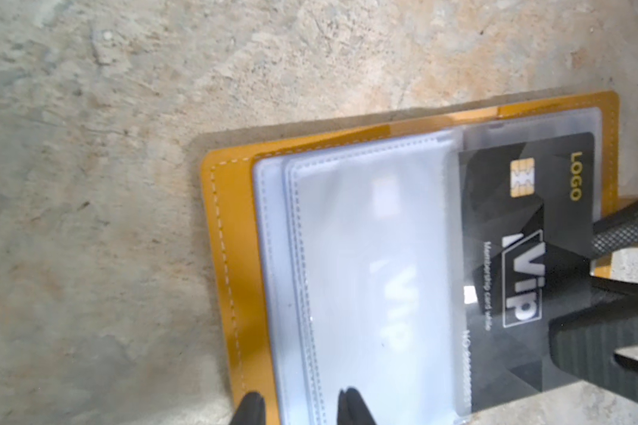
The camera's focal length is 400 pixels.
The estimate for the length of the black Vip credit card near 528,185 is 8.5cm.
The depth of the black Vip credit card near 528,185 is 13.0cm.
